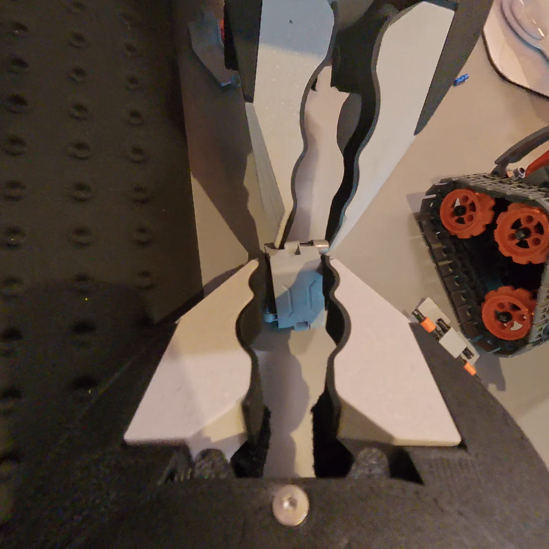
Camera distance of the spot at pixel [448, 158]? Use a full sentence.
The z-distance from the camera to the spot at pixel [448, 158] is 27 cm.
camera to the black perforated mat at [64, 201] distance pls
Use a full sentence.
The distance between the camera and the black perforated mat at [64, 201] comes out to 14 cm.
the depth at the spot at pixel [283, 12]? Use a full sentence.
From the look of it, the spot at pixel [283, 12] is 11 cm from the camera.
